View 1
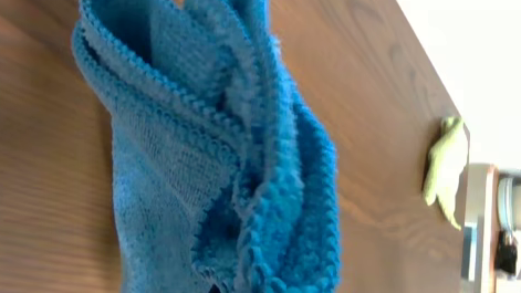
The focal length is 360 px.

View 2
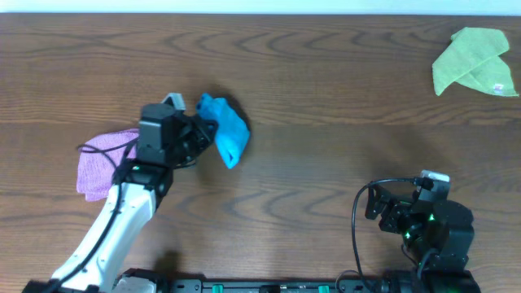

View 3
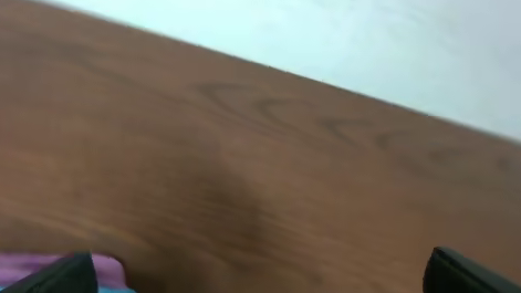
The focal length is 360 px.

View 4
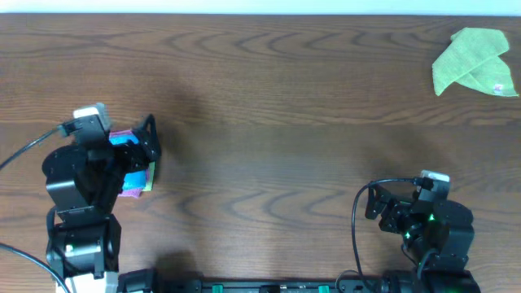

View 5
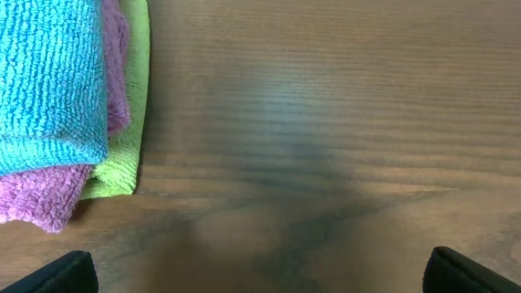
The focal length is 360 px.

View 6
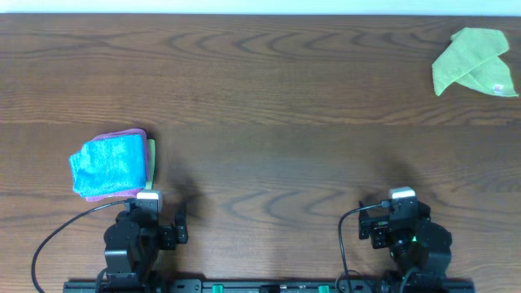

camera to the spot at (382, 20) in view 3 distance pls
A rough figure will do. The picture puts the spot at (382, 20) in view 3 at a depth of 589 mm.
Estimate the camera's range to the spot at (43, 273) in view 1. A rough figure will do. The camera is separated from the spot at (43, 273) in view 1 by 184 mm.
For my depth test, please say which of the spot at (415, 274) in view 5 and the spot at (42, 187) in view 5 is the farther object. Comparing the spot at (415, 274) in view 5 with the spot at (42, 187) in view 5, the object at greater depth is the spot at (42, 187) in view 5.
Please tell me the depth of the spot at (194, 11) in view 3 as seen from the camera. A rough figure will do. The distance from the camera to the spot at (194, 11) in view 3 is 580 mm.
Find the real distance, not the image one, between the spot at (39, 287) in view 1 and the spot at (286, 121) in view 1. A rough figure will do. The vector from the spot at (39, 287) in view 1 to the spot at (286, 121) in view 1 has a length of 171 mm.
